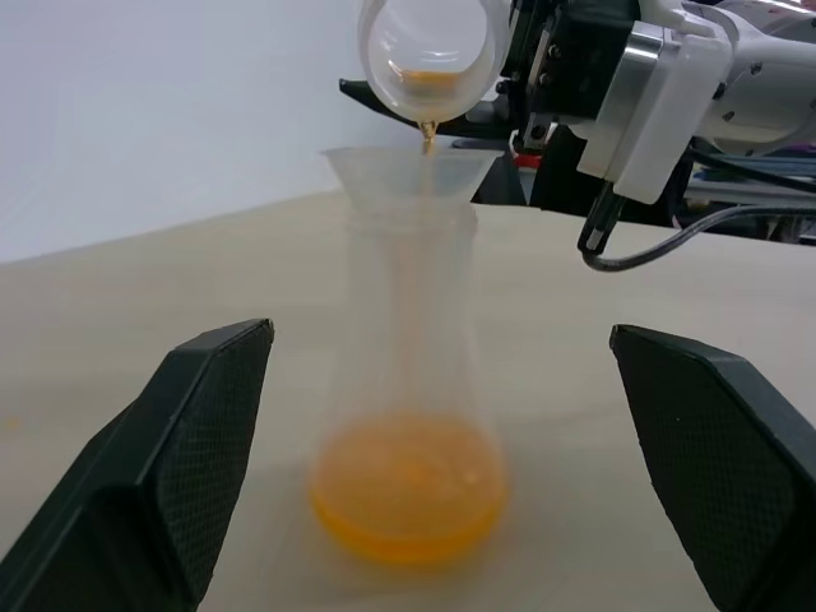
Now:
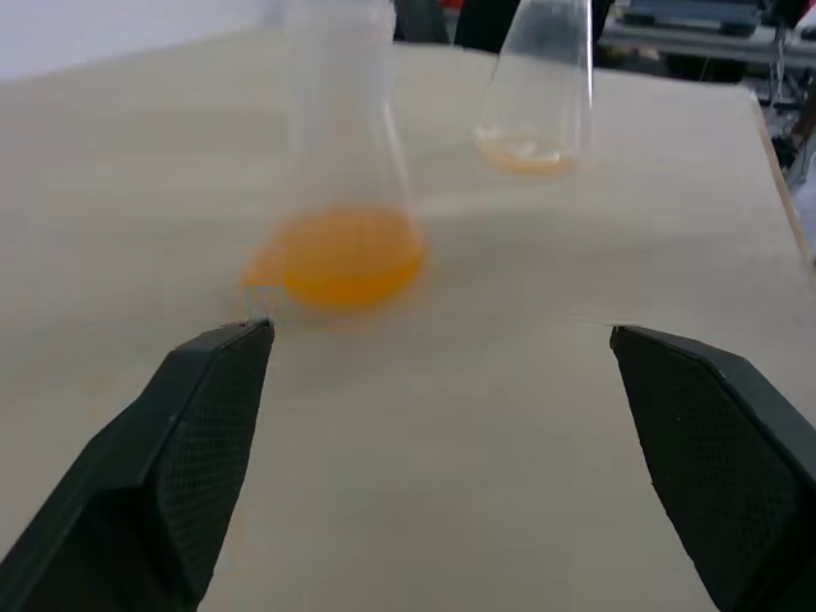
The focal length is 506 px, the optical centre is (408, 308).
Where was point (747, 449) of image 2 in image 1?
on the gripper
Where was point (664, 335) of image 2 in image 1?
on the gripper
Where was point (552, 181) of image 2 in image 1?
hidden
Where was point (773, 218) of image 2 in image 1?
out of view
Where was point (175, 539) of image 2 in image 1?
on the gripper
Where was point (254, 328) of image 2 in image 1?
on the gripper
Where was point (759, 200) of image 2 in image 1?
out of view
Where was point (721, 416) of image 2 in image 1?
on the gripper
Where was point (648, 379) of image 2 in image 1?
on the gripper
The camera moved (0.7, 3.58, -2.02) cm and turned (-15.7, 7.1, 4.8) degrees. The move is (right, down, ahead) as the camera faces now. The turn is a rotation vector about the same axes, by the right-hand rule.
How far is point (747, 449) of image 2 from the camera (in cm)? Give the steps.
Match in image 1: it moves with the camera, so can't triangulate
Depth ≈ 6.4 cm
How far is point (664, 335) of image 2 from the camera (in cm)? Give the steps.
Match in image 1: it moves with the camera, so can't triangulate
Depth ≈ 9.2 cm
